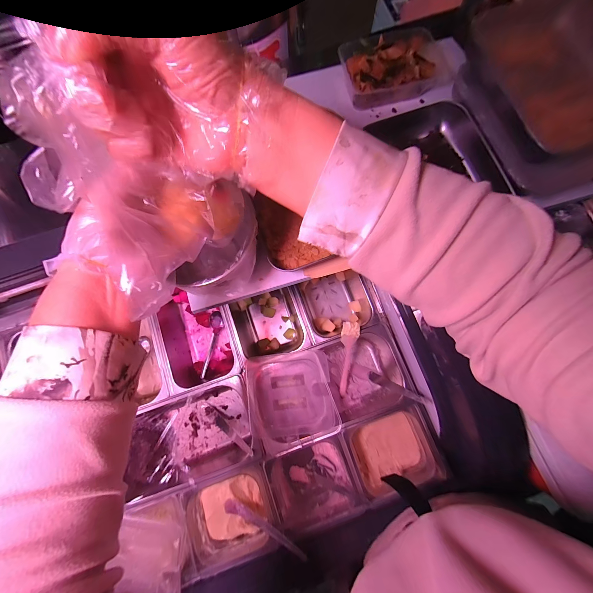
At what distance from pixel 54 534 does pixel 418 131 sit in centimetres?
64.6

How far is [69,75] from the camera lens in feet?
0.39

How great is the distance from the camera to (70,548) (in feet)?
0.48

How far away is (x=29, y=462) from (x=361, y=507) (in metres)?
0.55

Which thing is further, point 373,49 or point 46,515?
point 373,49

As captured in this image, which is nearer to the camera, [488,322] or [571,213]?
[488,322]

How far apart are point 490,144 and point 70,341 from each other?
0.57m

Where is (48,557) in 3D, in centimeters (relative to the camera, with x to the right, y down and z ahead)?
(-13.8, 14.5, 13.9)

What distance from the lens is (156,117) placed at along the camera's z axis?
0.16 meters

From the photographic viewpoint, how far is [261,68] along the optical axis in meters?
0.15

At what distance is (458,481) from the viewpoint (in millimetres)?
502

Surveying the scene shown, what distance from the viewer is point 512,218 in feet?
0.52

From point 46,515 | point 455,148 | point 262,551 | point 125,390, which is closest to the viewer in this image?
point 46,515

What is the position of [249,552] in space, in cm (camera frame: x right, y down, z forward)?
(-9.2, 50.0, 48.8)

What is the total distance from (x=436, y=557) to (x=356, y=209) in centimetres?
30.2

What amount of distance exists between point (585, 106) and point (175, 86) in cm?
50.9

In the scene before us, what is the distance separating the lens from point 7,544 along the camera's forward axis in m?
0.13

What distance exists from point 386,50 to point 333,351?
0.60 m

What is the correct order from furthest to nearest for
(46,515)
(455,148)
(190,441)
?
(190,441) > (455,148) > (46,515)

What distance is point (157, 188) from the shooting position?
21.9cm

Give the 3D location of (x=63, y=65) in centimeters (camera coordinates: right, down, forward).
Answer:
(-11.1, -11.0, 11.8)

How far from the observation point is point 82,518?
0.16 m
